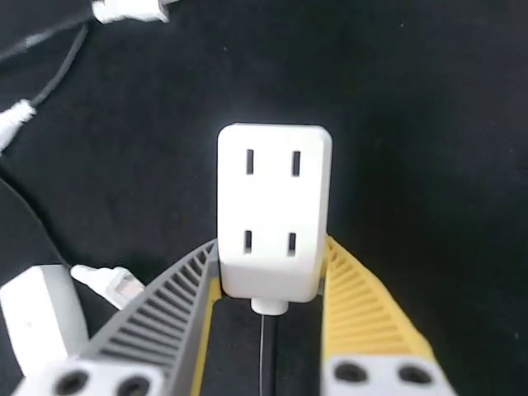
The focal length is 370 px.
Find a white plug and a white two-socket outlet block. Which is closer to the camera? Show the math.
White plug: pixel (41, 305), depth ≈ 18.2 cm
White two-socket outlet block: pixel (274, 167), depth ≈ 10.8 cm
Compare the depths: 10.8 < 18.2
Closer: white two-socket outlet block
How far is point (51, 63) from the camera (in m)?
0.236
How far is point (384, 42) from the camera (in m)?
0.160
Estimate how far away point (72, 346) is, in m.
0.179
